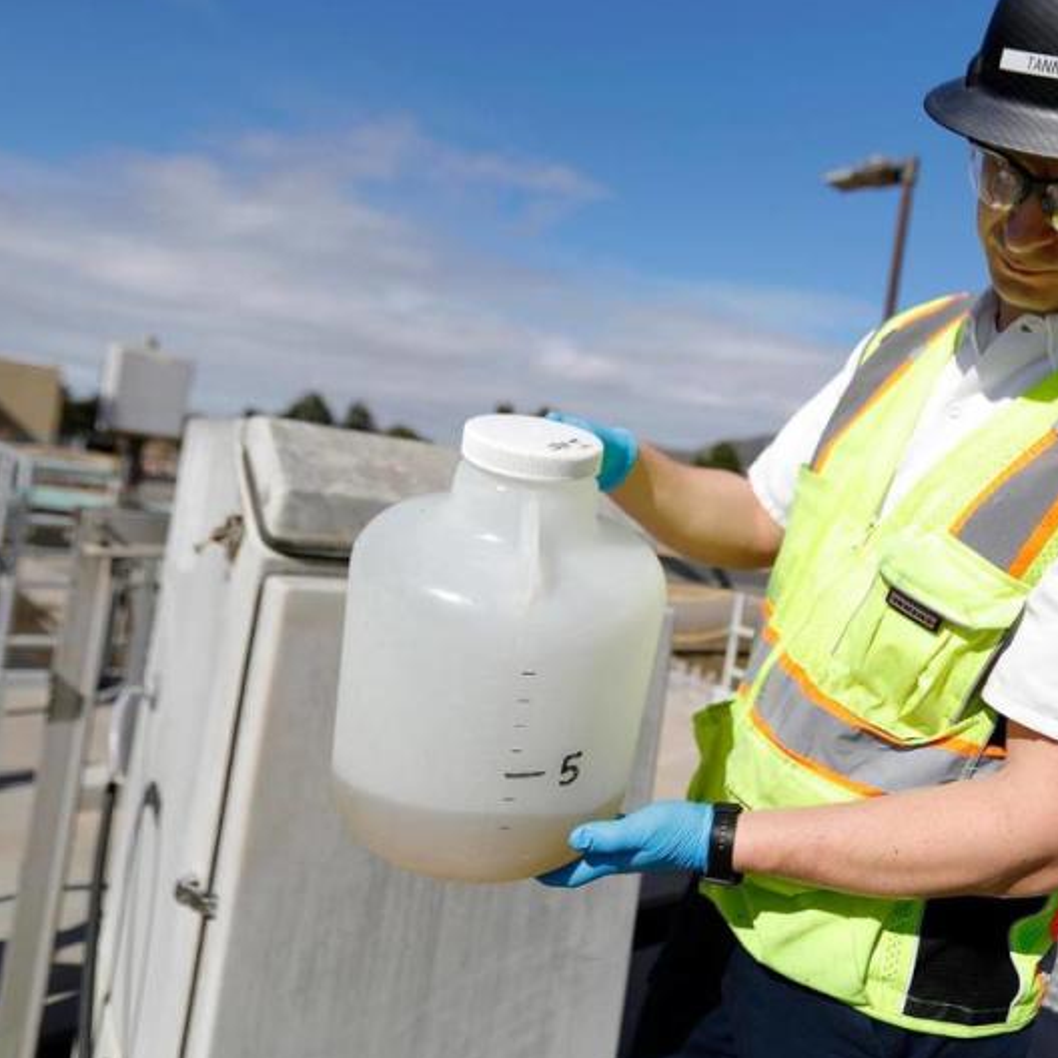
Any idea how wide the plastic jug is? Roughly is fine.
roughly 23 centimeters

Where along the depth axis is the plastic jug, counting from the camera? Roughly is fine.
roughly 87 centimeters

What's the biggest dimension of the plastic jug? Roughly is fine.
roughly 35 centimeters

